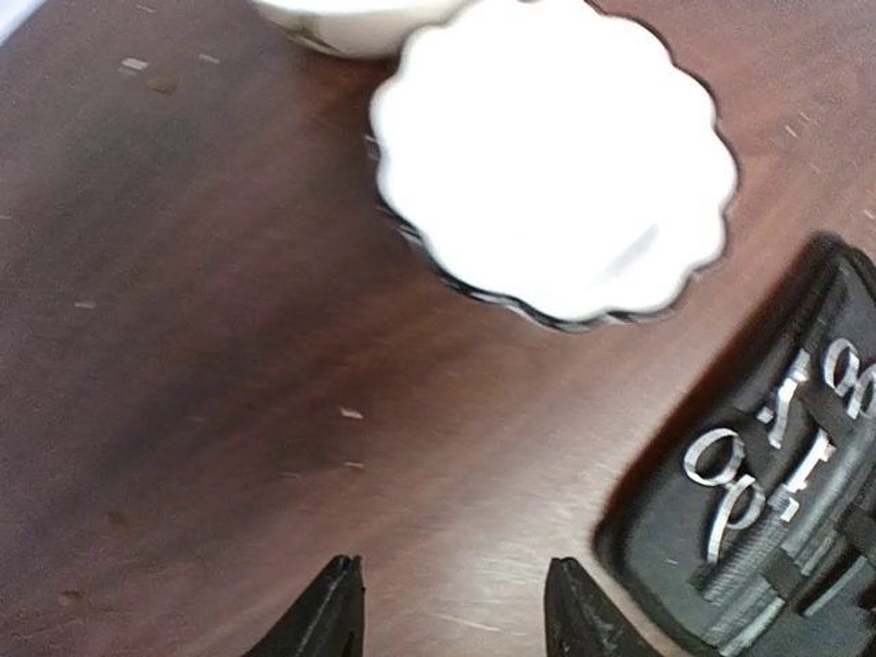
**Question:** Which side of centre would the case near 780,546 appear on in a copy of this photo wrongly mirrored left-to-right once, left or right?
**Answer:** left

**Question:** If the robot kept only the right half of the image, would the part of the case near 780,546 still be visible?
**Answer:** yes

